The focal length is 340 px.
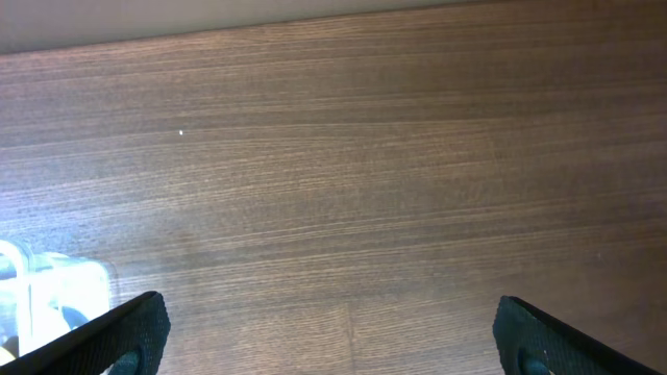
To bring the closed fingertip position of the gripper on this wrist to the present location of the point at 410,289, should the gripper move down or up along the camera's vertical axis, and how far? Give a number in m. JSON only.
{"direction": "down", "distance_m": 0.057}

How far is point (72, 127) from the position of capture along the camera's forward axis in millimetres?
316

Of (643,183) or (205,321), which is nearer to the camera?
(205,321)

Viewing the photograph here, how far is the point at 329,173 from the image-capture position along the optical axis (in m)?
0.322

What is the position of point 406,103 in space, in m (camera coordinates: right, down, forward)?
(0.078, -0.084, 0.344)

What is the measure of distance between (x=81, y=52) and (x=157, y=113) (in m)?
0.103

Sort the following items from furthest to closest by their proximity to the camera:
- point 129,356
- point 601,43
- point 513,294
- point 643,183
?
point 601,43, point 643,183, point 513,294, point 129,356

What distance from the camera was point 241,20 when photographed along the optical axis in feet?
1.139

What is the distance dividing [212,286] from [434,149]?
24.3cm

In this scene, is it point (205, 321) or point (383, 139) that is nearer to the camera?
point (205, 321)

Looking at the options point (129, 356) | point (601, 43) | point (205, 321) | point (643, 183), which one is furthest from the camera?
point (601, 43)

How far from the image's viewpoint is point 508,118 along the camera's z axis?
13.69 inches

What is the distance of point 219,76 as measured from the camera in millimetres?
338

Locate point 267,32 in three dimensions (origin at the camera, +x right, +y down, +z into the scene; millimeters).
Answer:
(-66, -161, 353)

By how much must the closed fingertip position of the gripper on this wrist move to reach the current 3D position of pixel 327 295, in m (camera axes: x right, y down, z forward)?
(-0.002, 0.061, 0.202)

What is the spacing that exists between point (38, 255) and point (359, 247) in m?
0.279

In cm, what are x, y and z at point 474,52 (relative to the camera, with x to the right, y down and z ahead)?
(15.6, -14.5, 36.4)

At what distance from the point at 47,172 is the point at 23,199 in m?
0.030

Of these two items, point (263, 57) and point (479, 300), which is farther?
point (263, 57)

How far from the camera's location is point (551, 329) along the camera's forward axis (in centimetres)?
7.2

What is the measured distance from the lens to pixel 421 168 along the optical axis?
12.96 inches

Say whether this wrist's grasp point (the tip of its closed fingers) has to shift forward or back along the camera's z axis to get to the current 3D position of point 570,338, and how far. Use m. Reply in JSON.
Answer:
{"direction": "back", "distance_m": 0.027}

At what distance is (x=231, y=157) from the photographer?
1.048 ft

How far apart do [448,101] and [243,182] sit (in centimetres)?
22.2

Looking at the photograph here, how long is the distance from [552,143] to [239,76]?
327 millimetres

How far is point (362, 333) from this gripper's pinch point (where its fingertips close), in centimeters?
21.9

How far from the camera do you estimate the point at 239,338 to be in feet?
0.934
